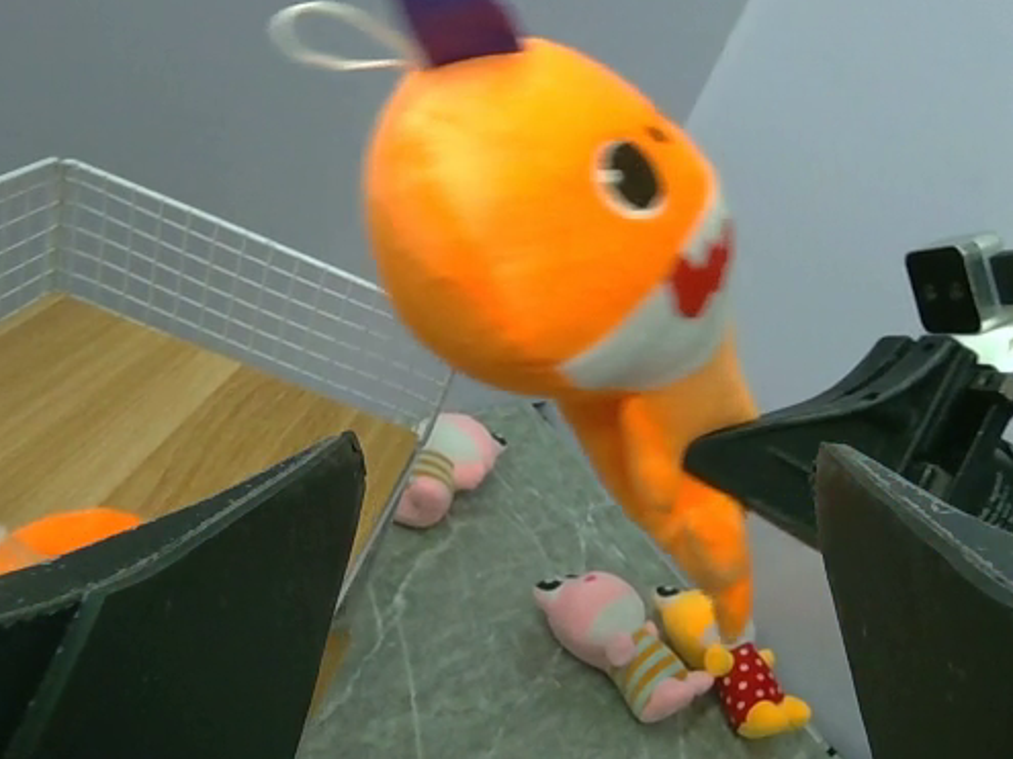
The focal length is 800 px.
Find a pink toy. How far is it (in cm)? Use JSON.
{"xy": [596, 614], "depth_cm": 82.8}
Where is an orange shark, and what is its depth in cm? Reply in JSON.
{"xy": [551, 240], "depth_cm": 21.7}
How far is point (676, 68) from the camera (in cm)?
98.2
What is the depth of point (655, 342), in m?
0.243
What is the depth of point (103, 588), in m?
0.079
